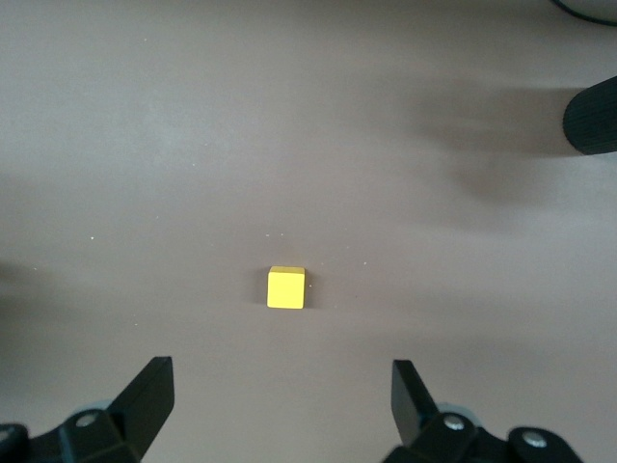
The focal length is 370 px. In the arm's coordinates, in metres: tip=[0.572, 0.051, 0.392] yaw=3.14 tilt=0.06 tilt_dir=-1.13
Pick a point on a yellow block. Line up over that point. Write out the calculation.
Yellow block: at (285, 280)
Spot straight below the gripper: (308, 255)
Offset right in the image ≈ -0.030 m
Offset up in the image ≈ -0.027 m
Image right, in the arm's axes = (cos(yaw), sin(yaw)) = (cos(3.14), sin(3.14)) = (-1.000, 0.002)
Image up, in the arm's axes = (-sin(yaw), cos(yaw)) = (-0.002, -1.000)
Move = offset right × image right + offset up × image up = -0.030 × (-1.000, 0.002) + (-0.027) × (-0.002, -1.000) = (0.030, 0.027) m
New position = tip + move = (0.572, 0.051) + (0.030, 0.027) = (0.602, 0.078) m
Length of the move = √(0.030² + 0.027²) = 0.040 m
Lined up to begin with (within 0.02 m)? 0.040 ≥ 0.02, so no
